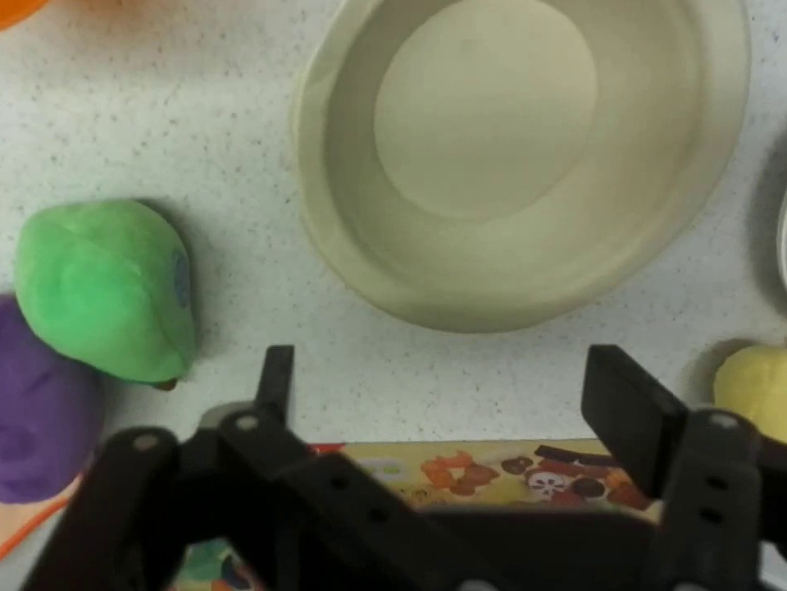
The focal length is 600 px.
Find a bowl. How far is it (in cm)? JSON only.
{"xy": [517, 125], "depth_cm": 24.1}
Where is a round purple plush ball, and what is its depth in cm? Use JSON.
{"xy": [0, 399], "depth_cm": 22.0}
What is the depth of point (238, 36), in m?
0.217
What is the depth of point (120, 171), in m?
0.240
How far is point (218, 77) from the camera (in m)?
0.224
